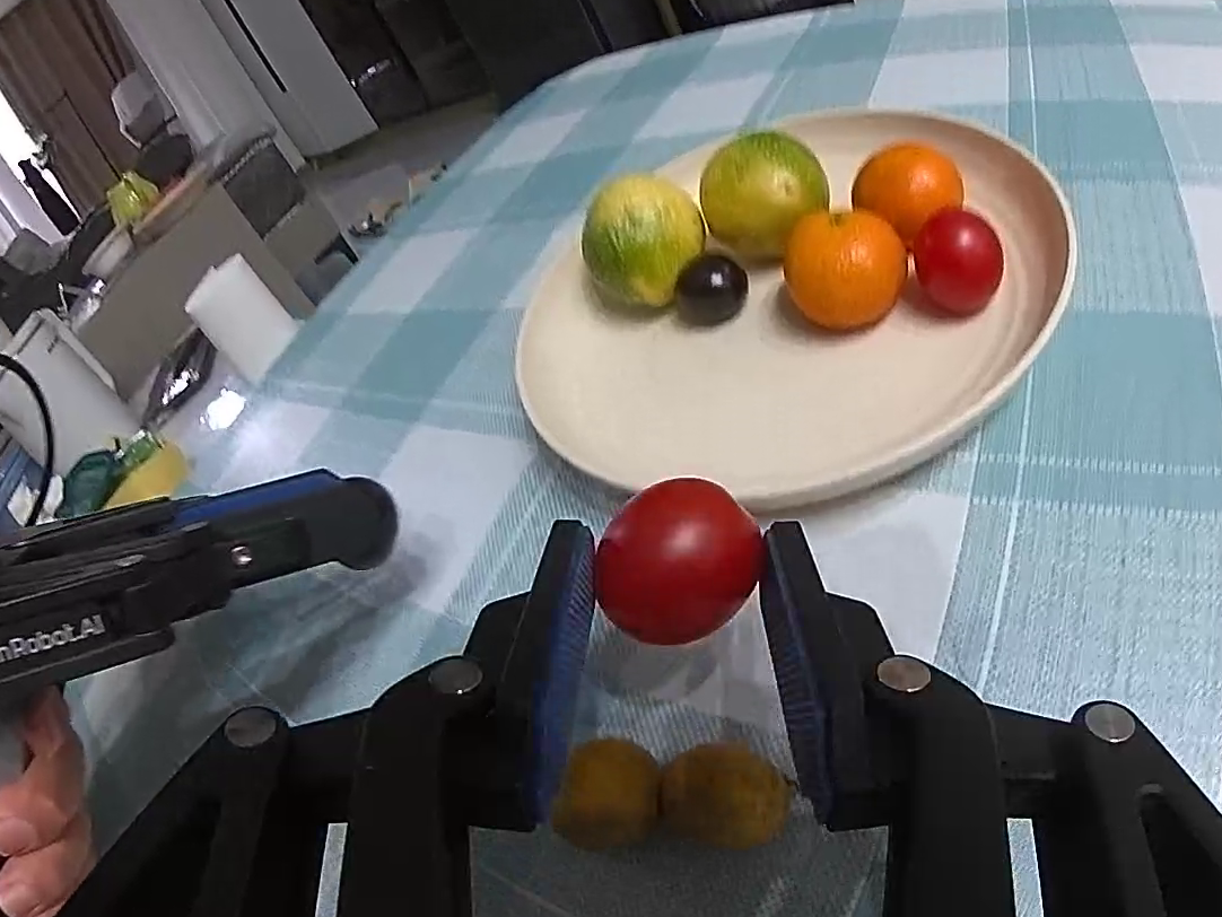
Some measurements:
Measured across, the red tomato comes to 0.030 m.
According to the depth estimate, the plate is 0.225 m from the camera.
